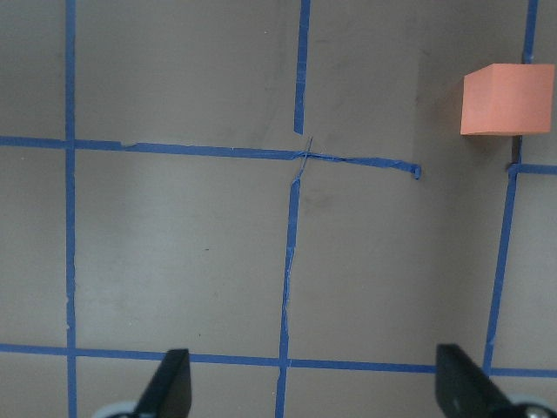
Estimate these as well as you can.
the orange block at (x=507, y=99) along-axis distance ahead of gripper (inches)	9.0
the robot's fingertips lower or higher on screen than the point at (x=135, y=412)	higher
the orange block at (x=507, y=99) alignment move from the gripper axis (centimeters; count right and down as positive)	[+19.6, -13.7]
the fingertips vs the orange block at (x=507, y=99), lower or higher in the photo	lower
